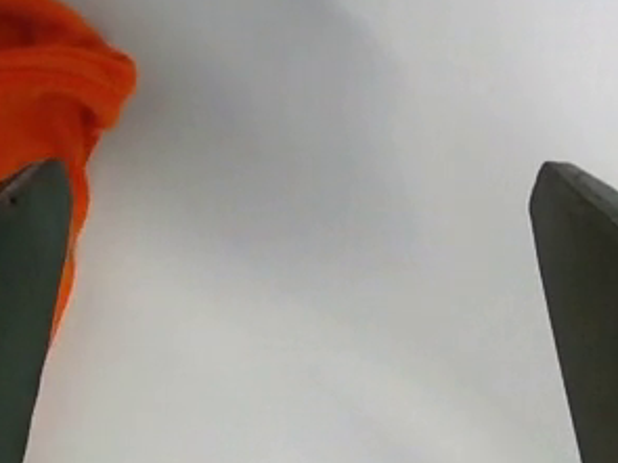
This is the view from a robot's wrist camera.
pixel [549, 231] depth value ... 14.3 centimeters
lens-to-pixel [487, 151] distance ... 25.6 centimeters
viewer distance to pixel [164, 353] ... 25.5 centimeters
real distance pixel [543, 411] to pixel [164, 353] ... 13.0 centimeters
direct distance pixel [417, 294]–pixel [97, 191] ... 10.6 centimeters
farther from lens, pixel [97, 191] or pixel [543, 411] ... pixel [543, 411]
